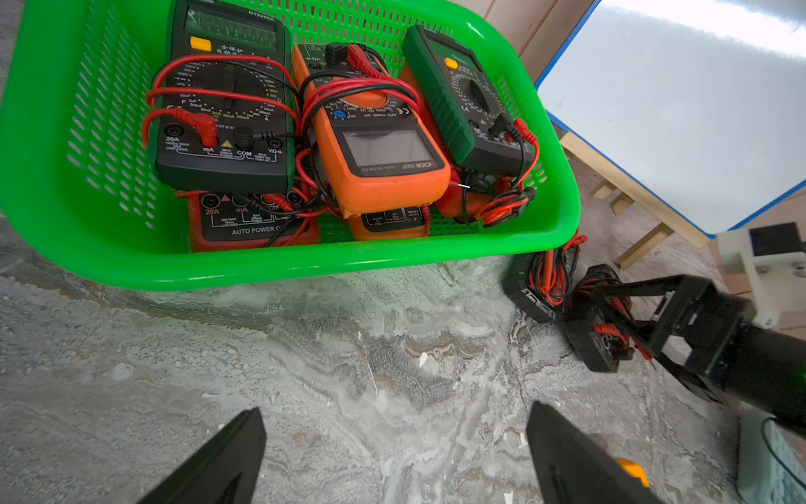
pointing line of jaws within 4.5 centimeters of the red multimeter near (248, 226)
no
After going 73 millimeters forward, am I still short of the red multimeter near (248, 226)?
yes
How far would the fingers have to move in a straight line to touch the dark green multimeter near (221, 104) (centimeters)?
roughly 20.5 centimeters
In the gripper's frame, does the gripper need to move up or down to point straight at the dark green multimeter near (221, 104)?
up
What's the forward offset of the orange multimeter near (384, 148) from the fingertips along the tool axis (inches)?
roughly 5.4 inches
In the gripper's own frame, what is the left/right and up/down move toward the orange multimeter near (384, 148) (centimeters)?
left by 0.8 centimeters, up by 6.4 centimeters
